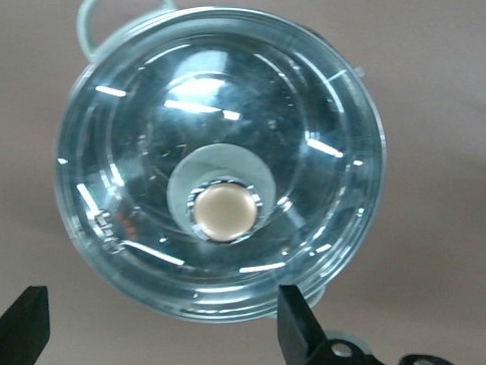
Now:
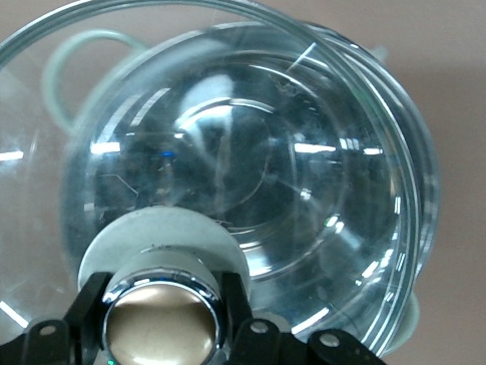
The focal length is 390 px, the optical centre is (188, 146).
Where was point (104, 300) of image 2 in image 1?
moved
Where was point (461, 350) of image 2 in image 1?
hidden
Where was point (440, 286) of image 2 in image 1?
[346, 288]
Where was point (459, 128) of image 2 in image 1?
[400, 162]
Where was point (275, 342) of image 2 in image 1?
on the gripper
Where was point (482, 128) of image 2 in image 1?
[418, 167]
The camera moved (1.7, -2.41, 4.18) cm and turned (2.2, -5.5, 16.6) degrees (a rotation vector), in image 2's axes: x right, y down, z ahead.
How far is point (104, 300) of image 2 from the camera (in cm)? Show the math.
In image 1: it moved, so can't triangulate
Depth ≈ 13.5 cm
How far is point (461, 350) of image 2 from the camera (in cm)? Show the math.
In image 1: hidden, so can't triangulate
Depth ≈ 41.9 cm
